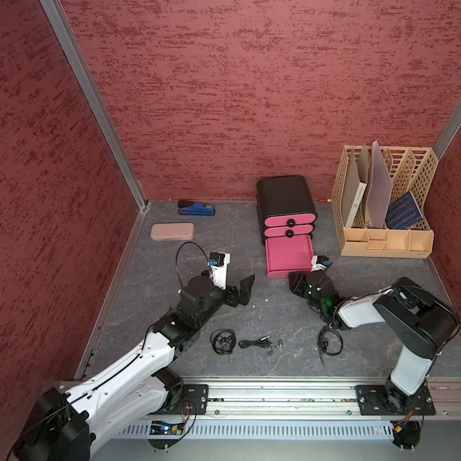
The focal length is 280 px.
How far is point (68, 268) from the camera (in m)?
0.800
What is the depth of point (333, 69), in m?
0.838
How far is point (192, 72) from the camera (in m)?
0.844
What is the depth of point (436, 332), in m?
0.485
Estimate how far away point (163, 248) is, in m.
1.079
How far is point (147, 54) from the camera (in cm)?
81.2
